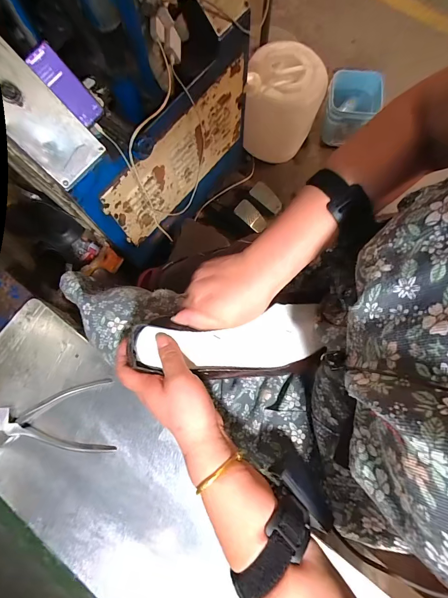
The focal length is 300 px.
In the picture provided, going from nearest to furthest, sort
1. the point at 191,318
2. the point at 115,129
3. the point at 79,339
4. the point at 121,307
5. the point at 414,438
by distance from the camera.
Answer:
the point at 414,438 → the point at 191,318 → the point at 121,307 → the point at 79,339 → the point at 115,129

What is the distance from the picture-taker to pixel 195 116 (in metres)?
0.820

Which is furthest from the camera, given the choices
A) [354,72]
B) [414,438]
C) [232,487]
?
[354,72]

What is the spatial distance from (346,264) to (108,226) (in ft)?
2.281

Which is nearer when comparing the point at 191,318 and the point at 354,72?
the point at 191,318

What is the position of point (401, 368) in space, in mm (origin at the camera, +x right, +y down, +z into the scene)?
(112, 43, 192)

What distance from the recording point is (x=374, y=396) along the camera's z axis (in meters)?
0.187

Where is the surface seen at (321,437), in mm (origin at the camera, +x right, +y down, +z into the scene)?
(106, 151, 330)

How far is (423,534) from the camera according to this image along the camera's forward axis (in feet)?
0.537

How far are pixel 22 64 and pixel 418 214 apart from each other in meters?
0.725

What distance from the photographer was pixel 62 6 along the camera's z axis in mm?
700

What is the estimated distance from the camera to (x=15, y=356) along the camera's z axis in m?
0.451

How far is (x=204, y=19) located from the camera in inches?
27.84

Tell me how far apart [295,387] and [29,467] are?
37.3 centimetres

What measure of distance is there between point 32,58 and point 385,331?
815 mm

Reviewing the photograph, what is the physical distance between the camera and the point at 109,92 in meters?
0.728

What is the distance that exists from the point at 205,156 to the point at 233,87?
206mm

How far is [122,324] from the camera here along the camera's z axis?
39.8 cm

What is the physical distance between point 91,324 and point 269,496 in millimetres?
300

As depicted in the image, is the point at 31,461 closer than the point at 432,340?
No

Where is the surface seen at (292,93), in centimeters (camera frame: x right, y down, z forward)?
(24.6, -73.8, 109.4)

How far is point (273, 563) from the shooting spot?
239 millimetres

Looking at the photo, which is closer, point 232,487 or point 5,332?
point 232,487
